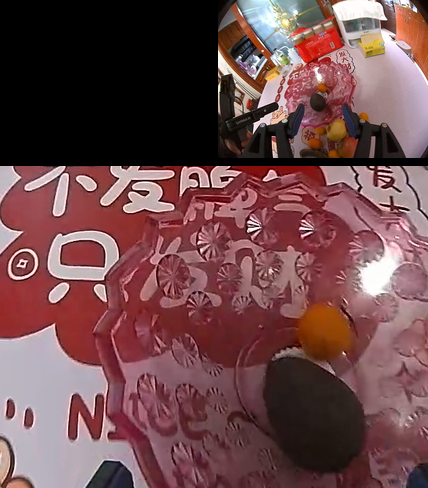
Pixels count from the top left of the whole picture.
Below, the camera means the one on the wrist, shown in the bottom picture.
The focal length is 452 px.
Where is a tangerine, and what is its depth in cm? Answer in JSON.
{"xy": [324, 327], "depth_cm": 31.5}
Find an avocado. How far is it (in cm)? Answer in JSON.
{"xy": [315, 417], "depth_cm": 25.8}
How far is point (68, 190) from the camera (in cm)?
35.6
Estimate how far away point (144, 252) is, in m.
0.265
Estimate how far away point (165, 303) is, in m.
0.281
